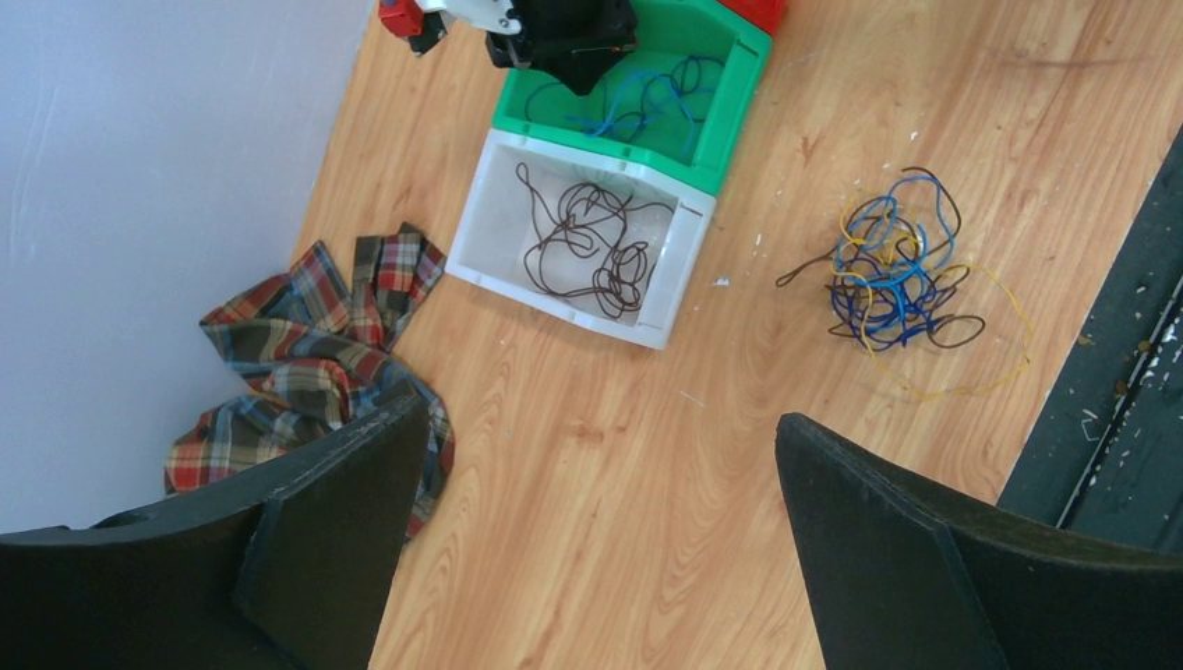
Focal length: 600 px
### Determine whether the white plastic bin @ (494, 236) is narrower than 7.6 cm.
no

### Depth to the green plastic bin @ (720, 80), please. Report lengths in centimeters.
roughly 47.5 cm

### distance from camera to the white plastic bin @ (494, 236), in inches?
roughly 20.1 in

